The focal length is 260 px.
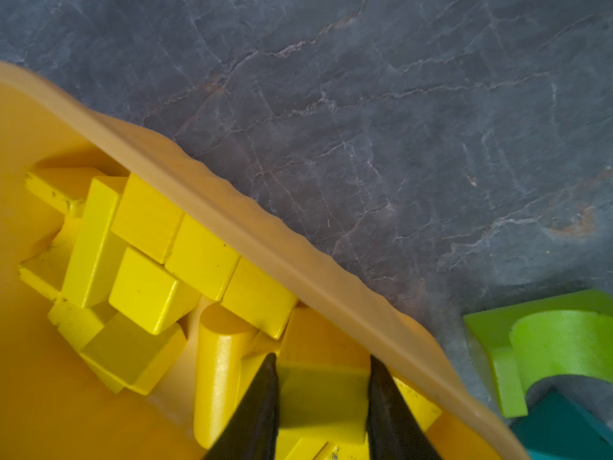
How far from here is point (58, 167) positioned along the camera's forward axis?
0.129m

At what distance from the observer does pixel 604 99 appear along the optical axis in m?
0.098

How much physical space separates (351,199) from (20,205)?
0.157 metres

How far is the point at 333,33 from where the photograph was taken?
116 mm

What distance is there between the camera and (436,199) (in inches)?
4.69

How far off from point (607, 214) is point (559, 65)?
0.205 ft

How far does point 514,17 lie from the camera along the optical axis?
0.329 ft

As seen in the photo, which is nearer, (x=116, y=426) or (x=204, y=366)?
(x=204, y=366)

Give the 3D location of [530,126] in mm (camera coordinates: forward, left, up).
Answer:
(105, -96, 41)

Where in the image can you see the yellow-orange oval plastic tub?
(267, 223)

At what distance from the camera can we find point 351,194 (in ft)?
0.419

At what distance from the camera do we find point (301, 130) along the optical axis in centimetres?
12.7

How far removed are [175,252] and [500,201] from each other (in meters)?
0.146

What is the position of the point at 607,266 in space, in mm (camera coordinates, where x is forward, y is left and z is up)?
(108, -133, -15)

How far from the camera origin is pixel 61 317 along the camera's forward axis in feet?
0.514

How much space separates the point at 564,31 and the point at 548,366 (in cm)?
13.2

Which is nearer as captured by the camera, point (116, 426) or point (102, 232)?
point (102, 232)
